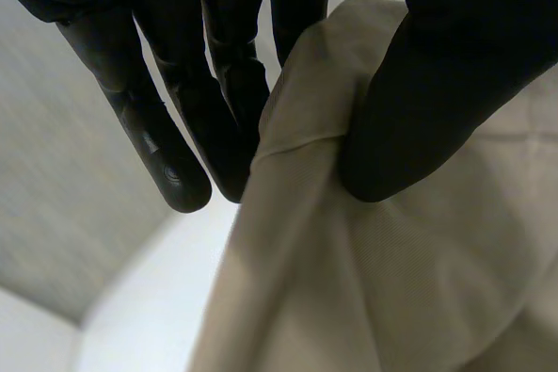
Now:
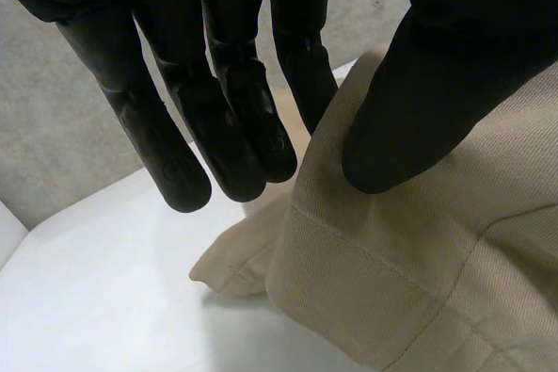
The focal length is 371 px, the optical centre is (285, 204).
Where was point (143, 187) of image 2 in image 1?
[171, 258]
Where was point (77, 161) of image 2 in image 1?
[100, 249]
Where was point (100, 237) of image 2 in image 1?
[152, 327]
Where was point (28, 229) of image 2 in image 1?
[77, 322]
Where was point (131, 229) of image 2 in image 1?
[178, 312]
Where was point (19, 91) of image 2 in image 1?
[25, 207]
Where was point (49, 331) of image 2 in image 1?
out of view
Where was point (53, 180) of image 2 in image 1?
[85, 274]
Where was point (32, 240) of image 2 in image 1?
[88, 339]
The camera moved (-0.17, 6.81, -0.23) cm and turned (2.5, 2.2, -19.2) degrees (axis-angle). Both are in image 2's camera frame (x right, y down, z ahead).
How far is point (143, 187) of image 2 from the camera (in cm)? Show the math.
In image 1: (171, 258)
Lens distortion: small
Without the rotation = (171, 258) rotated by (-2.5, -2.2, 19.2) degrees = (140, 231)
Disparity in y = 231 - 187 = 44 px
Pixels from centre = 231 - 204 = 27 px
Depth = (focal length · move down - pixels from centre · move ahead) / disparity = (371 · 6.81 - 27 · (-0.23)) / 44 = (2526.51 - (-6.21)) / 44 = 2532.72 / 44 = 57.6 cm
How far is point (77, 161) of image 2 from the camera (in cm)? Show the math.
In image 1: (100, 249)
Lens distortion: small
Without the rotation = (100, 249) rotated by (-2.5, -2.2, 19.2) degrees = (74, 199)
Disparity in y = 199 - 161 = 38 px
Pixels from centre = 199 - 204 = -5 px
Depth = (focal length · move down - pixels from centre · move ahead) / disparity = (371 · 6.81 - (-5) · (-0.23)) / 38 = (2526.51 - 1.15) / 38 = 2525.36 / 38 = 66.5 cm
